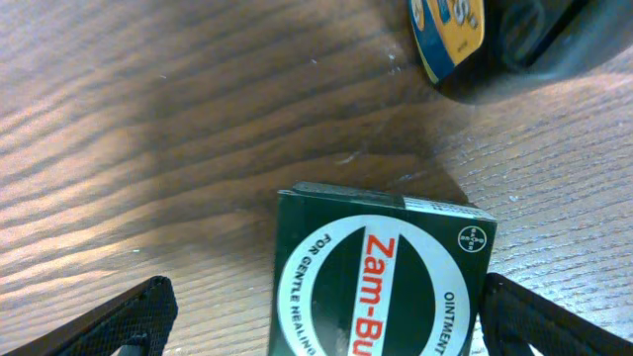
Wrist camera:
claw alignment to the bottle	right by 35 millimeters, up by 68 millimeters
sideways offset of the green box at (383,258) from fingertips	right by 19 millimeters
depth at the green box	92 millimeters
